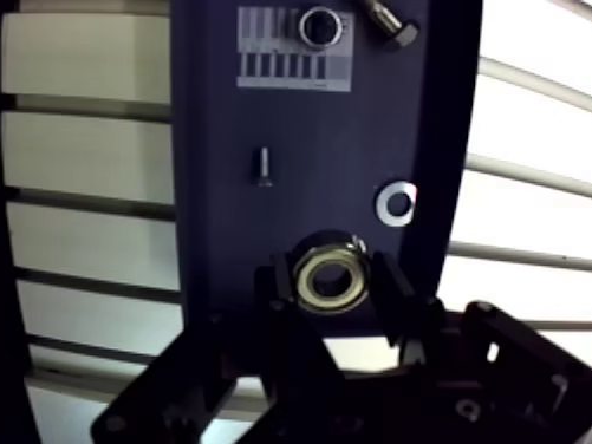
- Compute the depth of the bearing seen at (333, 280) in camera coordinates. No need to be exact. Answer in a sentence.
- Relative to the camera, the bearing seen at (333, 280) sits at a depth of 18 centimeters.
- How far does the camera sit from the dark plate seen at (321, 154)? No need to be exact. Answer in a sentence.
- The dark plate seen at (321, 154) is at a depth of 21 centimeters.
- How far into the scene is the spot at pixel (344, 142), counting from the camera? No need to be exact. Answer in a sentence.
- The distance from the camera to the spot at pixel (344, 142) is 21 centimeters.
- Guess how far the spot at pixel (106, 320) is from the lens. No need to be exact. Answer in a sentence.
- The distance between the lens and the spot at pixel (106, 320) is 24 centimeters.
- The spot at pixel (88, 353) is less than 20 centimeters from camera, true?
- no
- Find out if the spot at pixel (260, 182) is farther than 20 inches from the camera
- no
